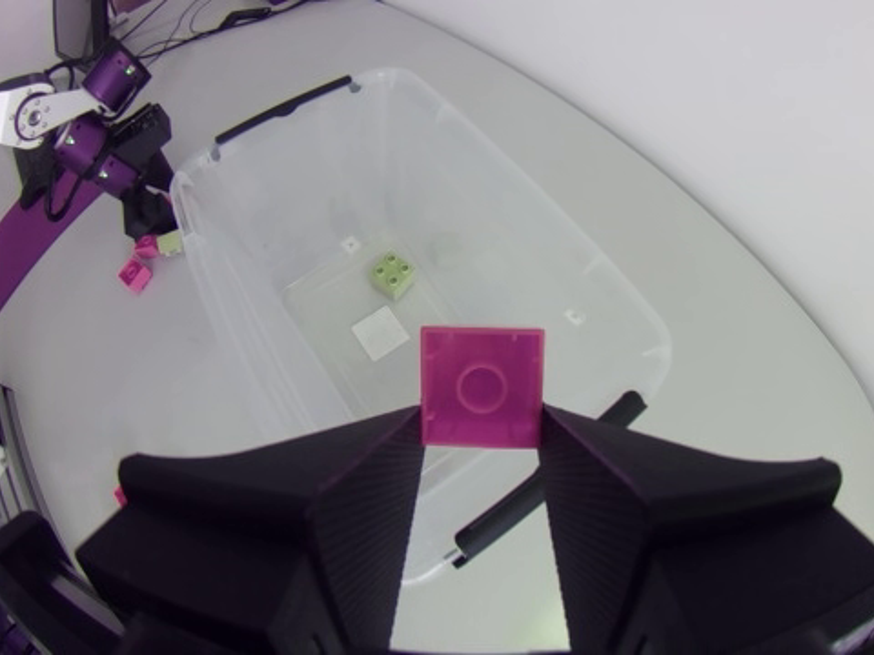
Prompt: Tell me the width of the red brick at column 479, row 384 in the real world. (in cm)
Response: 3.0

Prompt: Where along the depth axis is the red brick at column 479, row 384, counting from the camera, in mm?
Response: 101

